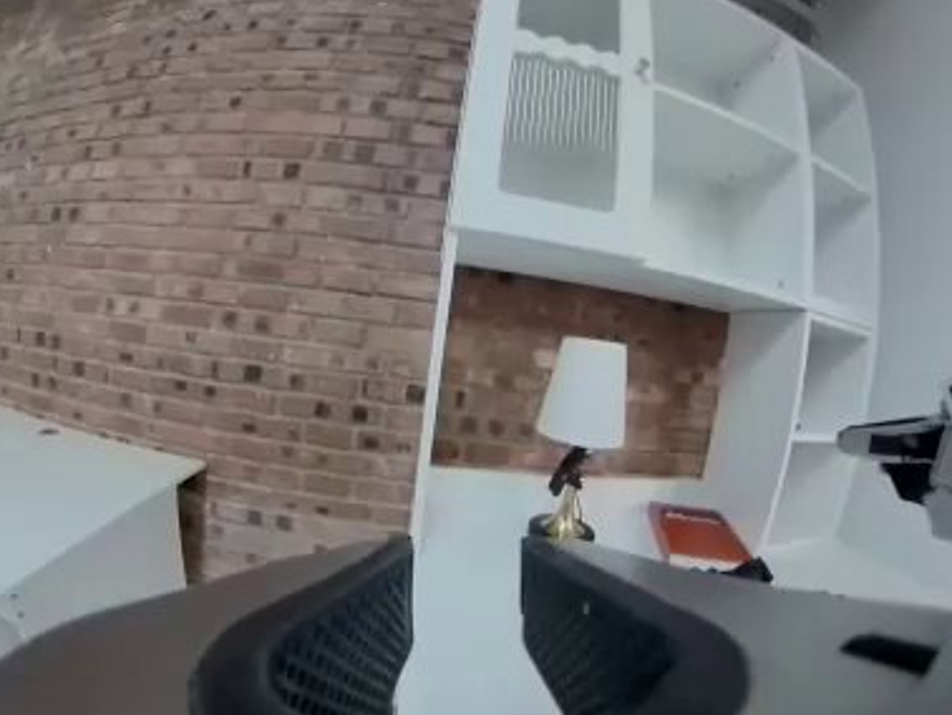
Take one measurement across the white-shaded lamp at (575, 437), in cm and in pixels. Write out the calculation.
True size ≈ 13.2 cm
Edges: (544, 436), (622, 441)
Apparent size = sqrt((622 - 544)^2 + (441 - 436)^2) = 78 px
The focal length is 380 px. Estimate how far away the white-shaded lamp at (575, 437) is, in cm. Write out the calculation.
Distance = focal length * true size / apparent size = 380 * 13.2 / 78 = 64.3 cm
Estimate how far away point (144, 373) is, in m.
0.780
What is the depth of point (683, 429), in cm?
92.0
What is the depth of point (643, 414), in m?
0.905
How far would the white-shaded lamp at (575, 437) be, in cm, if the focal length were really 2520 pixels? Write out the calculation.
Distance = focal length * true size / apparent size = 2520 * 13.2 / 78 = 426.5 cm
